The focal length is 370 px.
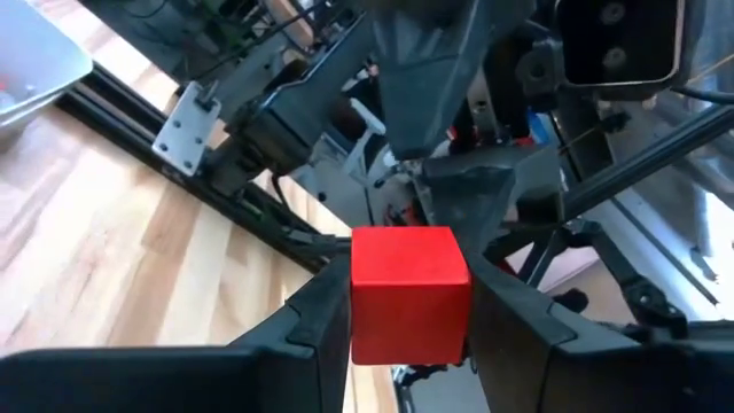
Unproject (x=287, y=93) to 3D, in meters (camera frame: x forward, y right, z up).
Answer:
(0.395, -0.089, 0.124)

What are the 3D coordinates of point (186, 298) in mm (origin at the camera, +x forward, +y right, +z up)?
(346, -172, -83)

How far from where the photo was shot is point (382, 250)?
0.10 m

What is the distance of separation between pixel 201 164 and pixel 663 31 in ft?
1.40

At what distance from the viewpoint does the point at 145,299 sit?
1.021 feet

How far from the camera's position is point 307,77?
0.41m

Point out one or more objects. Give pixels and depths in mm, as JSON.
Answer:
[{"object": "small red block", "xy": [410, 291], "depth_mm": 91}]

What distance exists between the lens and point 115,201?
1.117ft

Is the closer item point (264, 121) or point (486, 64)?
point (486, 64)

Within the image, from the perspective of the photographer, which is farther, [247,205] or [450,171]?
[247,205]

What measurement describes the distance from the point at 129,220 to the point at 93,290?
3.17 inches

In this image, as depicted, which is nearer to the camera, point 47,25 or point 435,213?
point 435,213

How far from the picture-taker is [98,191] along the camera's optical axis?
33.2 cm

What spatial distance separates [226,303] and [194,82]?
1.077ft

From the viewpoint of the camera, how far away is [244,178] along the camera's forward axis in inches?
17.13

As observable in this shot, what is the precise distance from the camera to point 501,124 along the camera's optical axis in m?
0.18

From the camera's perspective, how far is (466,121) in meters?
0.18

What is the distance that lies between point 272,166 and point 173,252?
137mm
